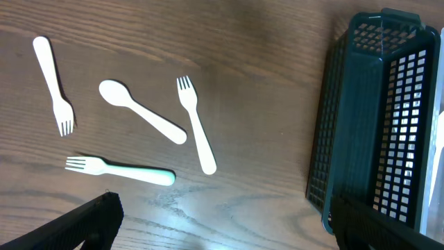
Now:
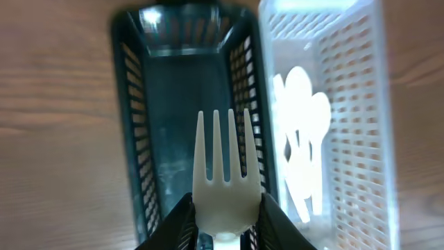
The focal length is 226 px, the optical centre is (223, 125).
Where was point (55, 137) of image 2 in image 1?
[261, 85]
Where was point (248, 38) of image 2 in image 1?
[424, 51]
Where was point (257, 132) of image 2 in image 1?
[415, 114]
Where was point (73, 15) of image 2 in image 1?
[294, 14]
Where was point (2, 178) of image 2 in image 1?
[225, 100]
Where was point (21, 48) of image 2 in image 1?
[260, 26]
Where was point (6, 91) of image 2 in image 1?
[244, 49]
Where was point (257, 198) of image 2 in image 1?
on the gripper
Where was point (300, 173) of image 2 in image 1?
hidden
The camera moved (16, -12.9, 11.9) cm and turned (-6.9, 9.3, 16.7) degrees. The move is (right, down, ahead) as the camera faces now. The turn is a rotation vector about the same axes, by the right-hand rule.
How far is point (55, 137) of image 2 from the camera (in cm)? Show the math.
In image 1: (261, 85)
Lens distortion: small
Corrected for the turn = (261, 85) rotated by (6.9, -9.3, -16.7) degrees = (208, 53)
Shift in x = 208 - 55 = 153 px
Pixels from centre = 208 - 223 = -15 px
Depth = (focal length * move right - pixels from centre * move ahead) / shift = (226 * 16 - (-15) * 11.9) / 153 = (3616 - (-178.5)) / 153 = 3794.5 / 153 = 24.8 cm
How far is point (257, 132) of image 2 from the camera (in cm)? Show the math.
In image 1: (415, 114)
Lens distortion: small
Corrected for the turn = (415, 114) rotated by (6.9, -9.3, -16.7) degrees = (350, 44)
Shift in x = 350 - 257 = 93 px
Pixels from centre = 350 - 223 = 127 px
Depth = (focal length * move right - pixels from centre * move ahead) / shift = (226 * 16 - 127 * 11.9) / 93 = (3616 - 1511.3) / 93 = 2104.7 / 93 = 22.6 cm
